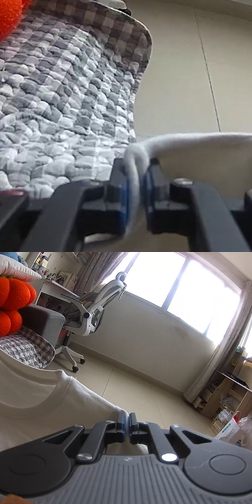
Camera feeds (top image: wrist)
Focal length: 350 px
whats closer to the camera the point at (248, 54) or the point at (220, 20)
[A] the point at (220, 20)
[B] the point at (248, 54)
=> [B]
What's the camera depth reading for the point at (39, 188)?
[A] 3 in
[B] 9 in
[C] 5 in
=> [B]
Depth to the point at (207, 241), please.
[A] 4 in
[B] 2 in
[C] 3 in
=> [C]
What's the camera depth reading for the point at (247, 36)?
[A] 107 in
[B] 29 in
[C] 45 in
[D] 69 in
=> [D]
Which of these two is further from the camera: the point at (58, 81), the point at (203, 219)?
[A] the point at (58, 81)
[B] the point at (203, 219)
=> [A]
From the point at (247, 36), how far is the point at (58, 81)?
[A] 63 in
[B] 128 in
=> [A]
